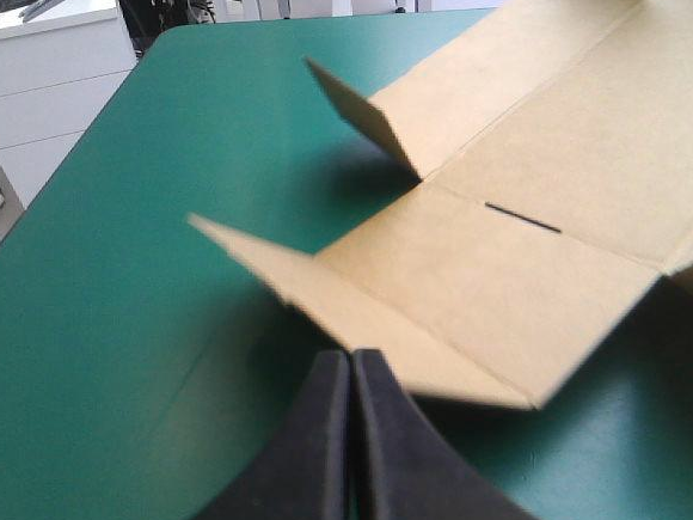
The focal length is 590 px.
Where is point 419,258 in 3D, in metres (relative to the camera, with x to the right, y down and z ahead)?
(0.044, -0.001, 0.357)

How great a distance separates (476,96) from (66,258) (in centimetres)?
31.7

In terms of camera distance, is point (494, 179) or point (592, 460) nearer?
point (592, 460)

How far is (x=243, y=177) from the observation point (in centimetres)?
46.1

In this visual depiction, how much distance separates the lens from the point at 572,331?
292 mm

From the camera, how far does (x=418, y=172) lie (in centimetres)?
41.3

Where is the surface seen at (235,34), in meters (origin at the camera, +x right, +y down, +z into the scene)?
(-0.128, -0.261, 0.677)

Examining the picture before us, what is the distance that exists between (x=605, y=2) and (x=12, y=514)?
538mm

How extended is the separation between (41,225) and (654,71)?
45.3 cm

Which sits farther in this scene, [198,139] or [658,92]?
[198,139]

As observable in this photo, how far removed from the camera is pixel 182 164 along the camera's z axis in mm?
482

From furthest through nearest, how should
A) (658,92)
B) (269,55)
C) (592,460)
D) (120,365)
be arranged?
(269,55) > (658,92) > (120,365) > (592,460)

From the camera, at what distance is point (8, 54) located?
1.264 meters

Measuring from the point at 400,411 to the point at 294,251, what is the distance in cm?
30.1

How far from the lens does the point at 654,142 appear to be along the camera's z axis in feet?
1.216

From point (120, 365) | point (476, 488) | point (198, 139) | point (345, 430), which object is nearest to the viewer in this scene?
point (476, 488)

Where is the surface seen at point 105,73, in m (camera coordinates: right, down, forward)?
(-0.555, -0.431, 1.358)

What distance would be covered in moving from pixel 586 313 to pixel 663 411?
57 mm

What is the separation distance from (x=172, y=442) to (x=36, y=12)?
1.292 metres

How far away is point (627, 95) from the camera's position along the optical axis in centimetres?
40.7

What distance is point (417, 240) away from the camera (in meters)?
0.369

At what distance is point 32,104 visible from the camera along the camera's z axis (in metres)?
1.343

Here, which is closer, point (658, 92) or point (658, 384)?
point (658, 384)
